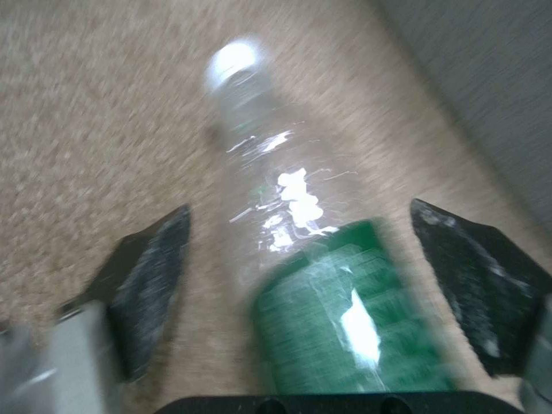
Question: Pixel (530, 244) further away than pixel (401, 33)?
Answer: no

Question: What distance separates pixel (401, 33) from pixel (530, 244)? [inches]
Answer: approximately 7.4 in

